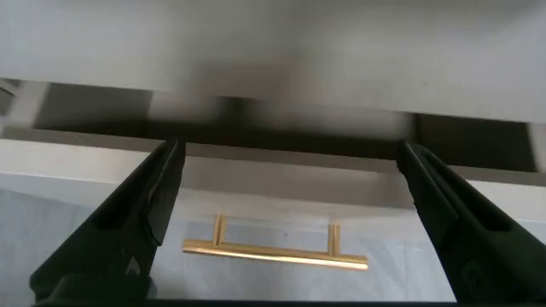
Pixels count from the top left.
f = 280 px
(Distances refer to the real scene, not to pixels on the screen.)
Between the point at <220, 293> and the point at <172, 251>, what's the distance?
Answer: Roughly 137 mm.
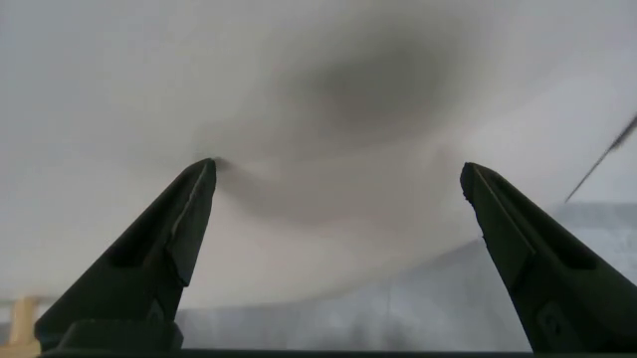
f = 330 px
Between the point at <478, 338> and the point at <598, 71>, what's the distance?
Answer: Roughly 508 mm.
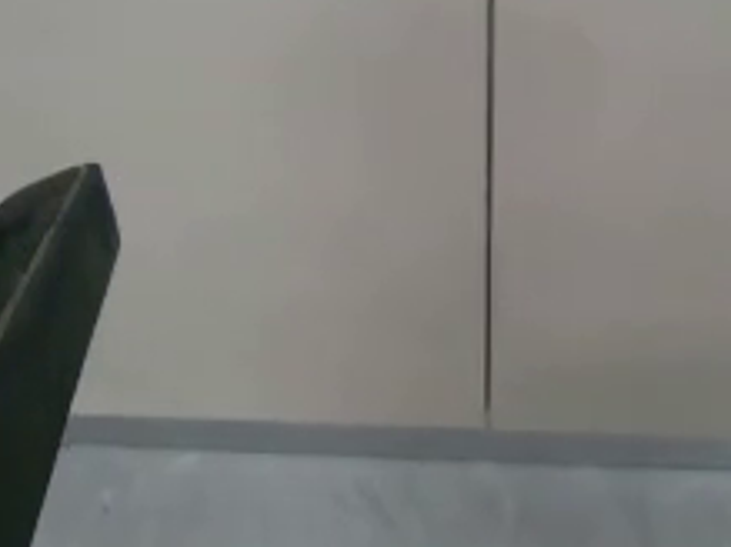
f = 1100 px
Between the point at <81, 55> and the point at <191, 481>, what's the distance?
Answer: Roughly 389 mm.
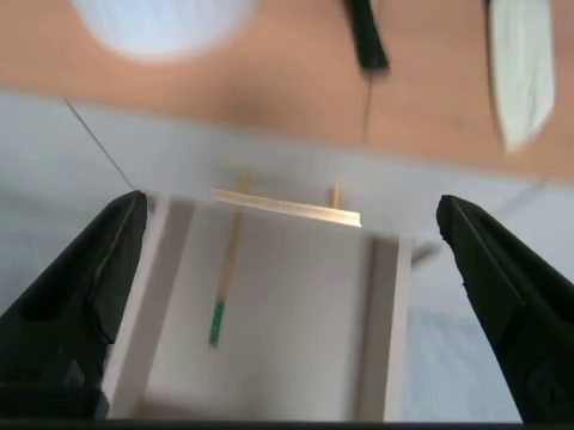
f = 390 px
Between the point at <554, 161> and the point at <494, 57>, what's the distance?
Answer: Roughly 85 mm.
